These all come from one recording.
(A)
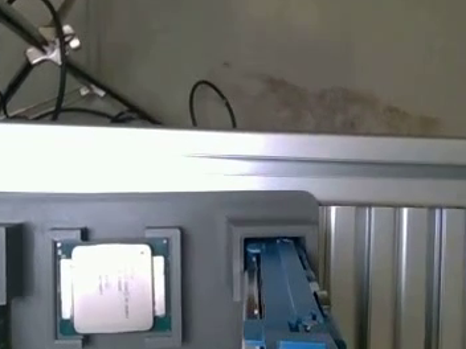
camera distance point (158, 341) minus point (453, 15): -898 mm
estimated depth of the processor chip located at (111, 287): 247 mm
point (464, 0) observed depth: 1153 mm
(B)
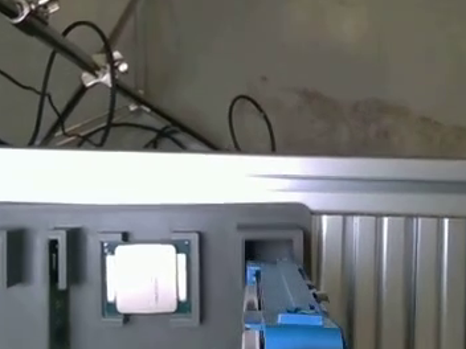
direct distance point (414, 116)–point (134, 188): 961 mm
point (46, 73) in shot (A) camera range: 1045 mm
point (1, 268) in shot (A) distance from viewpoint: 236 mm
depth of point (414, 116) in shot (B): 1165 mm
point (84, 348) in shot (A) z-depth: 259 mm
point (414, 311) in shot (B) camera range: 338 mm
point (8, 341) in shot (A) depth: 256 mm
